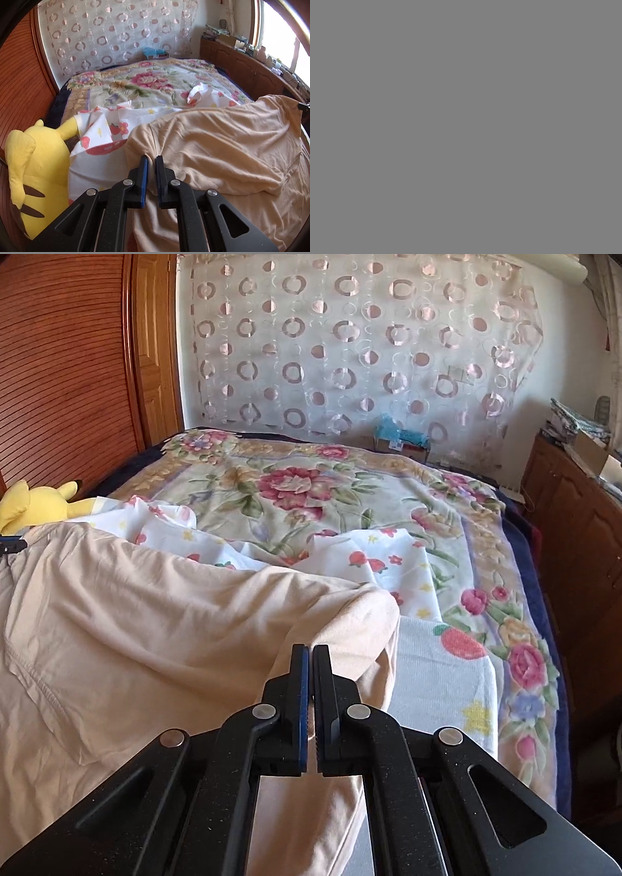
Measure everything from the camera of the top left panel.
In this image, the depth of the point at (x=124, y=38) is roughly 48 inches.
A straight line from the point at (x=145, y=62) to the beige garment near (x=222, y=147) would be 44 inches long.
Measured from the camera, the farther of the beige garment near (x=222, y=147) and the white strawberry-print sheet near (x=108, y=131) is the white strawberry-print sheet.
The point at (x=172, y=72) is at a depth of 34 inches.
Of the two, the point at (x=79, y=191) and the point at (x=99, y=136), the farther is the point at (x=99, y=136).
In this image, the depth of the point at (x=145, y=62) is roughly 40 inches.
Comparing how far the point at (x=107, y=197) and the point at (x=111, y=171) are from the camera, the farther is the point at (x=111, y=171).
